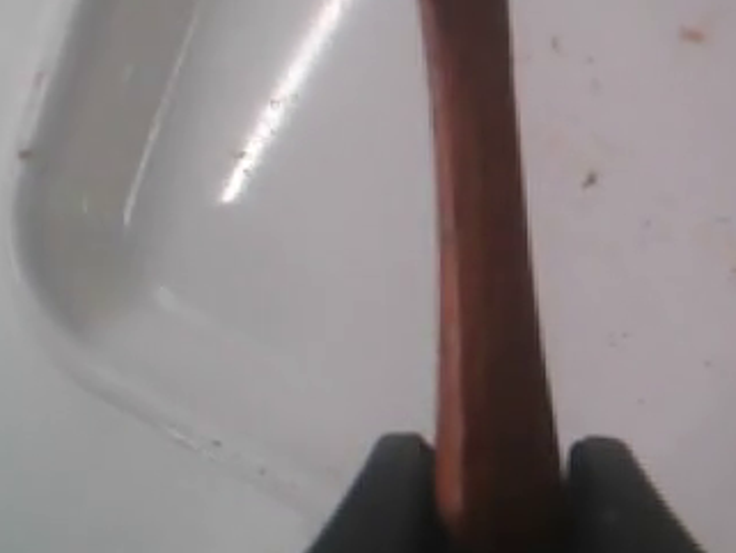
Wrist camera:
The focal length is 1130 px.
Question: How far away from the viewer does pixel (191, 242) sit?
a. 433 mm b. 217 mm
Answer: b

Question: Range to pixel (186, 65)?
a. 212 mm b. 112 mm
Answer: a

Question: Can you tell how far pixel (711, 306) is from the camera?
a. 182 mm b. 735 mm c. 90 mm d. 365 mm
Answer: a

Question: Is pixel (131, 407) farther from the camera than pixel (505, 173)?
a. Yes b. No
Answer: a

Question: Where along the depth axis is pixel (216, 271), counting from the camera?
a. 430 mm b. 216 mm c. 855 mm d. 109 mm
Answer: b

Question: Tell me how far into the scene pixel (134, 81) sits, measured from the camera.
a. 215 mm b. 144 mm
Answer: a

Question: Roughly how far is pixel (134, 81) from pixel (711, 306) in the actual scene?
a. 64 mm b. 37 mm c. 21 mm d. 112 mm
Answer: d

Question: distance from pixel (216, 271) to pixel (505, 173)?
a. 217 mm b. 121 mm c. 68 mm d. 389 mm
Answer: b

